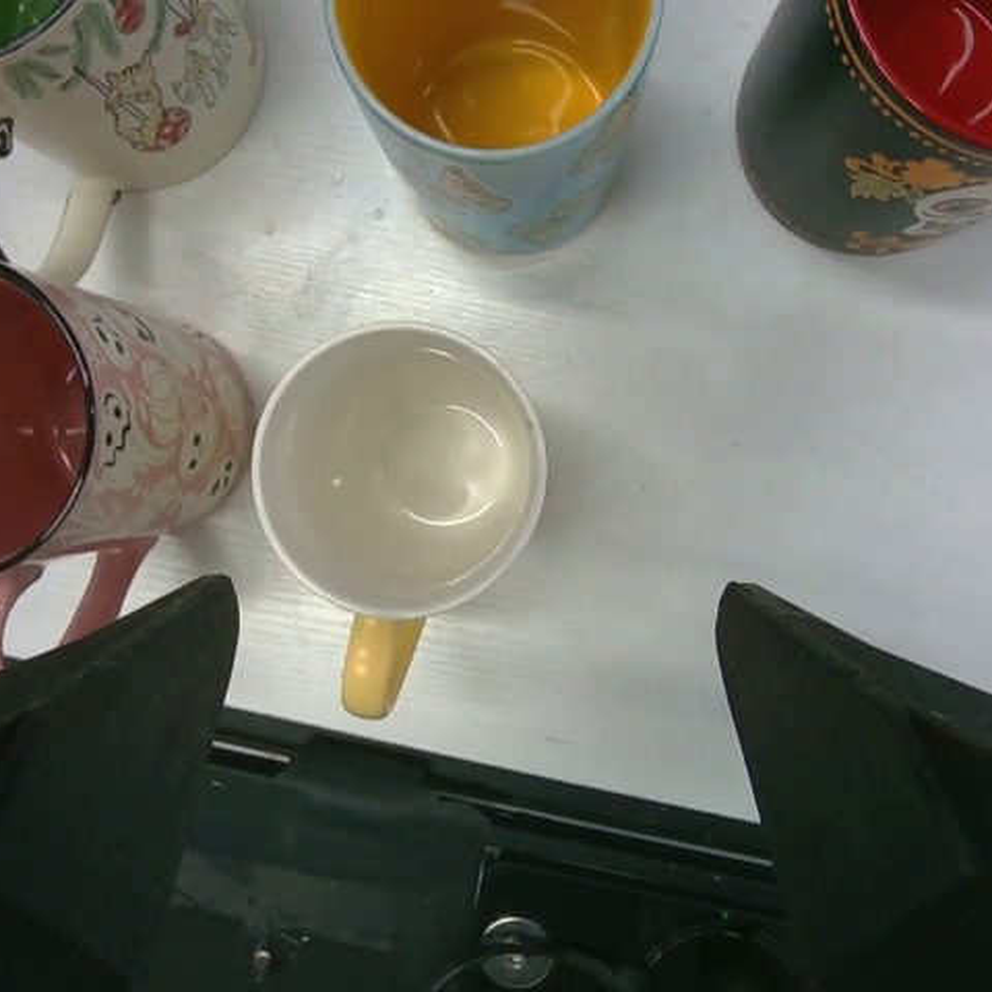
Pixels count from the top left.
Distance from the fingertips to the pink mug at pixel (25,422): 22.0 cm.
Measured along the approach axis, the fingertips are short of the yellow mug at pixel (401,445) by 13.9 cm.
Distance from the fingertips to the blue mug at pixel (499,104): 22.2 cm.
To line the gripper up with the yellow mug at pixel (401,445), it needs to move 3.2 cm left.
